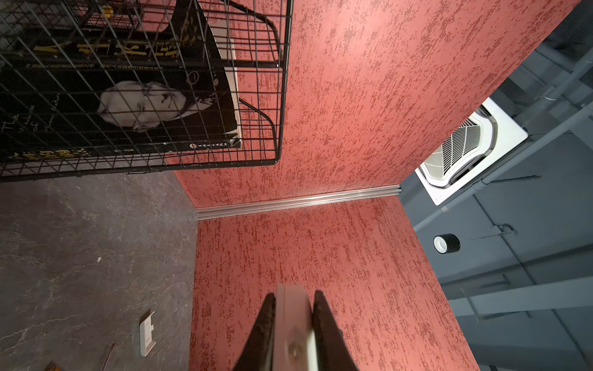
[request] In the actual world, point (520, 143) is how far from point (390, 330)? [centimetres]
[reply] 173.6 cm
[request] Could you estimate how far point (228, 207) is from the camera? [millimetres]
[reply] 879 mm
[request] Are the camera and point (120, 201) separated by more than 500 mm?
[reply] no
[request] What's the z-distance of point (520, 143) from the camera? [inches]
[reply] 60.6 in
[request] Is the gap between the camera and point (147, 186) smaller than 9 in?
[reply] no
